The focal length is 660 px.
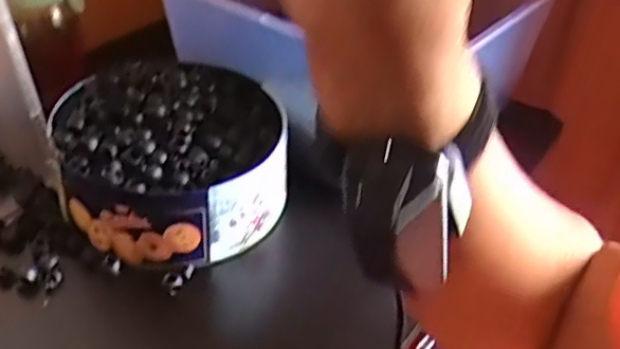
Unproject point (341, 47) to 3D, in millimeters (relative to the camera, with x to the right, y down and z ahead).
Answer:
(10, -42, 219)

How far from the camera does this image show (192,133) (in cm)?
50.7

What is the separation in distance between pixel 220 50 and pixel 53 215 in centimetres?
18.9

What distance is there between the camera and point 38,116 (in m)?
0.519

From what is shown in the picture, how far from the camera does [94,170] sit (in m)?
0.466

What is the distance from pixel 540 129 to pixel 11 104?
549mm

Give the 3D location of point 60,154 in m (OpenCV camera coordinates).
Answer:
(-0.180, -0.014, 0.476)

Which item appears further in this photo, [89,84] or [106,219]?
[89,84]

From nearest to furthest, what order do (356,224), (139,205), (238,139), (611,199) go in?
(356,224)
(139,205)
(238,139)
(611,199)

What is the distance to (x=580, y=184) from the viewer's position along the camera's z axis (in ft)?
3.259

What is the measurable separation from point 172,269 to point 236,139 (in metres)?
0.111

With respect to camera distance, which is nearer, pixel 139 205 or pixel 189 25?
pixel 139 205

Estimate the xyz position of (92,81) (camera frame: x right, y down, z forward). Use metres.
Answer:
(-0.180, -0.077, 0.546)

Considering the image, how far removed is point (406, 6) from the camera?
0.634 ft

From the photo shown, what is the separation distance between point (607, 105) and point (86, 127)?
551 millimetres

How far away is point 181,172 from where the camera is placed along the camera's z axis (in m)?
0.481

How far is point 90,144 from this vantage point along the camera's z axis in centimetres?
47.8

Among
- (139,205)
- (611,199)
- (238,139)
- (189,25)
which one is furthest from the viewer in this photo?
(611,199)

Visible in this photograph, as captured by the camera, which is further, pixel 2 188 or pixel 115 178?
pixel 2 188

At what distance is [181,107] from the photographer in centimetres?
53.0

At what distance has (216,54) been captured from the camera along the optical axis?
556 millimetres

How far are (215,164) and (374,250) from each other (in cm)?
29.3

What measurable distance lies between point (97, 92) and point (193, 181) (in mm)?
123
